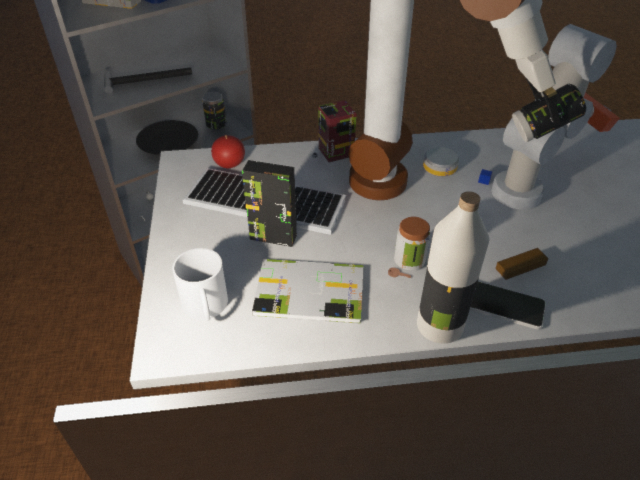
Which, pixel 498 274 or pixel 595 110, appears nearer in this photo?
pixel 498 274

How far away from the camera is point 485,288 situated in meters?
1.136

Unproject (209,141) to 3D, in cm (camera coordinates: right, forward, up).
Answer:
(-42.3, 218.8, 37.7)

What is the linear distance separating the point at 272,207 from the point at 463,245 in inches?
16.95

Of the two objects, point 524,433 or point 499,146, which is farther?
point 499,146

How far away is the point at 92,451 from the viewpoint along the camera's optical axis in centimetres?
73.3

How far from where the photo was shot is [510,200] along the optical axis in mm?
1309

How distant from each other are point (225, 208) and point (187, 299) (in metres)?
0.309

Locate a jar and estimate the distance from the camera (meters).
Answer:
[412,243], 1.124 meters

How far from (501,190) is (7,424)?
1.775m

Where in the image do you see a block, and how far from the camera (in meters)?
(521, 263), 1.169 meters

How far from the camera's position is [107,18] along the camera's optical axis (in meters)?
1.685

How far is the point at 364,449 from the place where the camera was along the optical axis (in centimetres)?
82.3

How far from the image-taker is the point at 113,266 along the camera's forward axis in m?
2.484

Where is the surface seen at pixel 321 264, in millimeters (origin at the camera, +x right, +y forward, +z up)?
(3, 1177, -50)

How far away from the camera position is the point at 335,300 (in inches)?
43.61

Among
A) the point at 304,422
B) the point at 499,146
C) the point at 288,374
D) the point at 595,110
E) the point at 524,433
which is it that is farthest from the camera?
the point at 288,374

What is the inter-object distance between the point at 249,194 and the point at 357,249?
10.22 inches

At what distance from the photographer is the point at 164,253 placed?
47.92 inches
